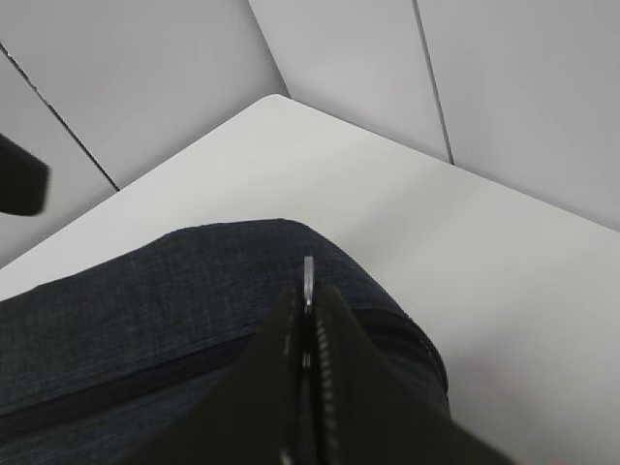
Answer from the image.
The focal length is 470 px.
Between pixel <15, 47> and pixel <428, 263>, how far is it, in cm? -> 59.0 cm
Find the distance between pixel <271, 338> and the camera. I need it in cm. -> 9.0 cm
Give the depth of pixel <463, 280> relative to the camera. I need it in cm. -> 37.1 cm
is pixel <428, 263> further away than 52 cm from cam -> nope
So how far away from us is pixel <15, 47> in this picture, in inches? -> 24.4 in
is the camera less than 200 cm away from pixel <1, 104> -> yep
